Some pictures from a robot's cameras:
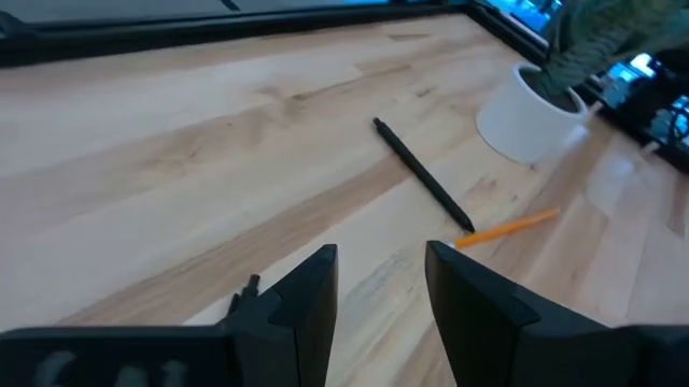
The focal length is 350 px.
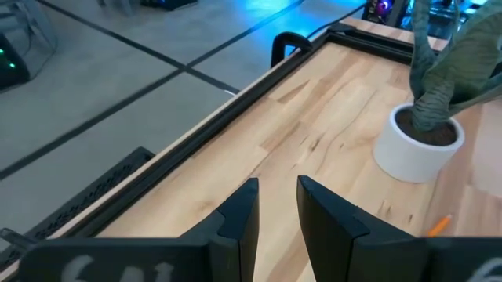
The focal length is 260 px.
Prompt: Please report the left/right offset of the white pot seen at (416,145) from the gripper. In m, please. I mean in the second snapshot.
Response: 0.195 to the right

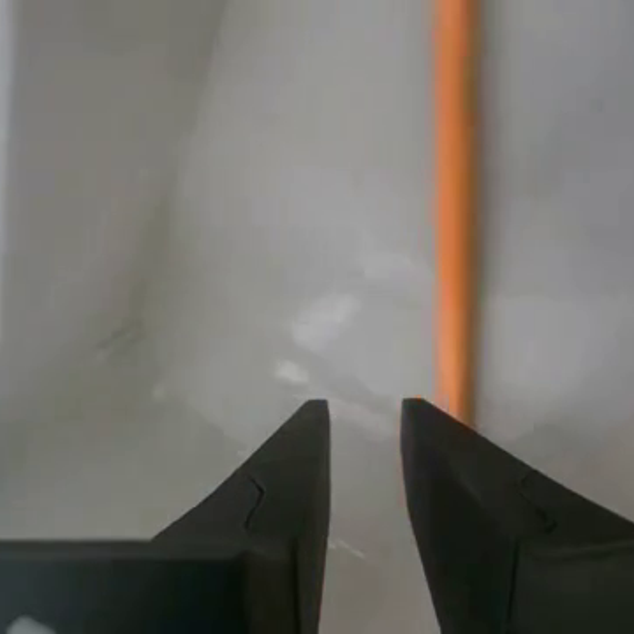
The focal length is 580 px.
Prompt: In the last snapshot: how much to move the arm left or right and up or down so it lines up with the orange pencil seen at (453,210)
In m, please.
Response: 0.022 to the right, 0.033 up

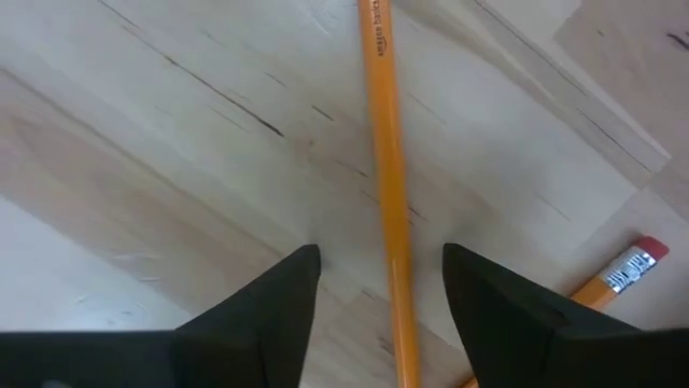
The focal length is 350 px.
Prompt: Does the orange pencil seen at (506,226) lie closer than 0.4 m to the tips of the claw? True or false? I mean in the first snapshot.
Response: True

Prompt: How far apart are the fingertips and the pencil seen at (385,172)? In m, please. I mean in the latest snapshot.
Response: 0.026

